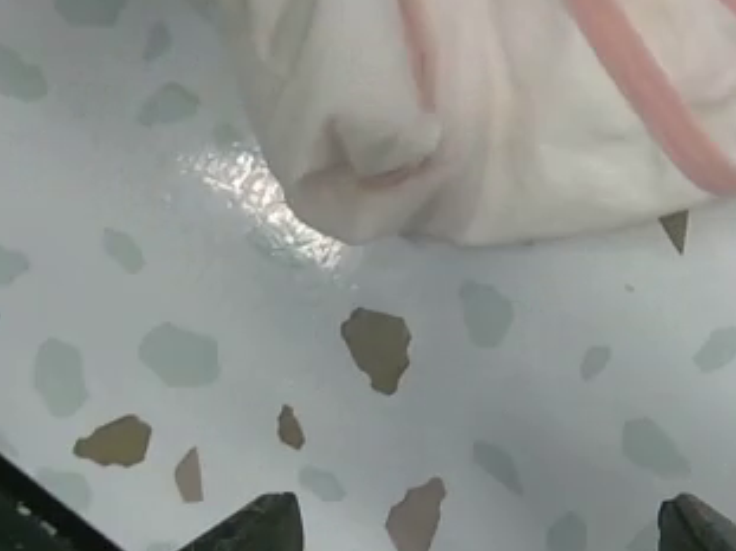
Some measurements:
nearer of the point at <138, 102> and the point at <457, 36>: point at <457, 36>
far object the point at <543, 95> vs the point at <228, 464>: point at <228, 464>
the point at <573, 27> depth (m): 0.181
